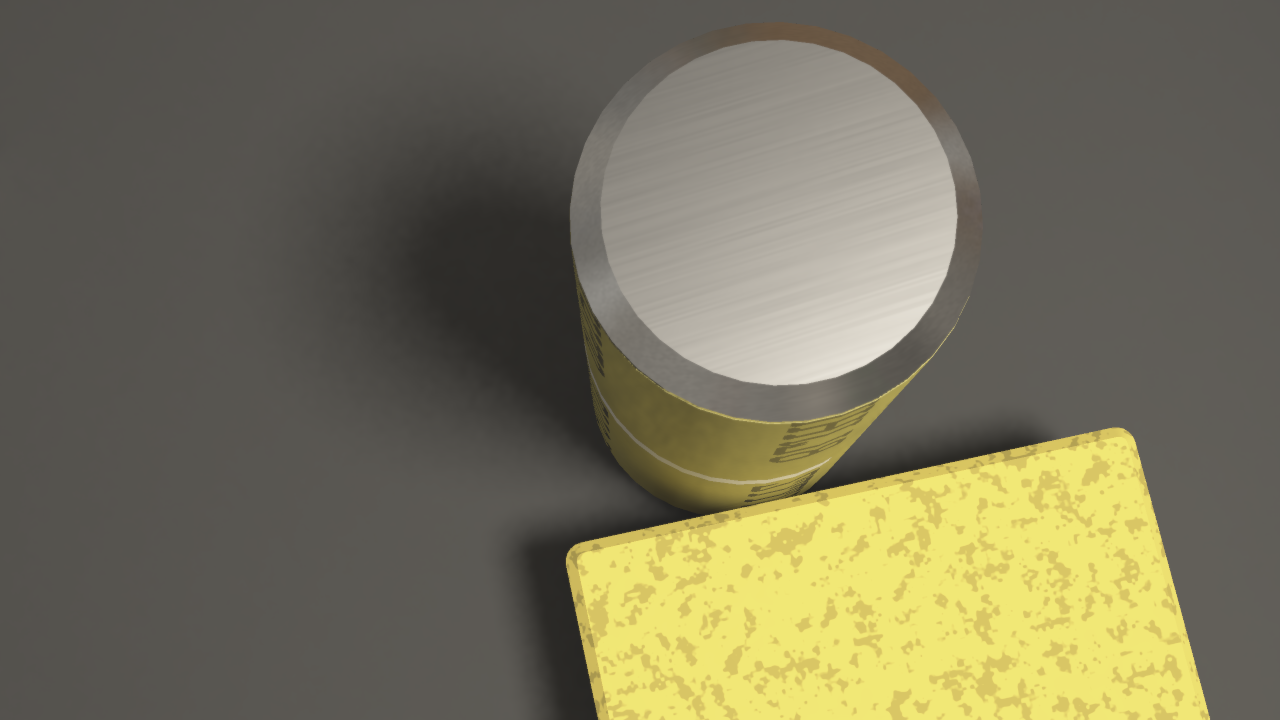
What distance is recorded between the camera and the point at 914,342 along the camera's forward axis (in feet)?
0.72

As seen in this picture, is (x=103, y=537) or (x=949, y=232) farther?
(x=103, y=537)

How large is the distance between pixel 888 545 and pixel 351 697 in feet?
0.36

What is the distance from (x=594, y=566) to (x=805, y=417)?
3.92 inches

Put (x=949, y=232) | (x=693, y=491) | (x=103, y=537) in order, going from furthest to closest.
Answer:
(x=103, y=537), (x=693, y=491), (x=949, y=232)

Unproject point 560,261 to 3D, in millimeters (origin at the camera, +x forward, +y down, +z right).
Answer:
(357, -20, -16)

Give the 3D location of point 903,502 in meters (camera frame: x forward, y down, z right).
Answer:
(0.313, 0.025, 0.047)

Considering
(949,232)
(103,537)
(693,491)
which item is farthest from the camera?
(103,537)

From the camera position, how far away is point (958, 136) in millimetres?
226

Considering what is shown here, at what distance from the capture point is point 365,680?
1.121 feet

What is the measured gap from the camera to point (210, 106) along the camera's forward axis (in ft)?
1.19

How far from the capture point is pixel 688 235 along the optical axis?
0.722ft

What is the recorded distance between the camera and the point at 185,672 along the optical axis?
34.2cm

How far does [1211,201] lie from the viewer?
0.36 m

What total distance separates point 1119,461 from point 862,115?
0.12 m

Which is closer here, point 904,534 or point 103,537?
point 904,534

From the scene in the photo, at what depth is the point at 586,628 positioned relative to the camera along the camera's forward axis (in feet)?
1.01

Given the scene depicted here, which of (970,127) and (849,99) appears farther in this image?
(970,127)

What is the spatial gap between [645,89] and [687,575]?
0.370ft

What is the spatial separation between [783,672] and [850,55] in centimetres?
12.5

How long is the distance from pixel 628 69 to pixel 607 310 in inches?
6.05

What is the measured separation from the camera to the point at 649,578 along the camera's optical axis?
31.0 cm

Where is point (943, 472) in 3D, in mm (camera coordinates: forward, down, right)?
(314, 20, 54)
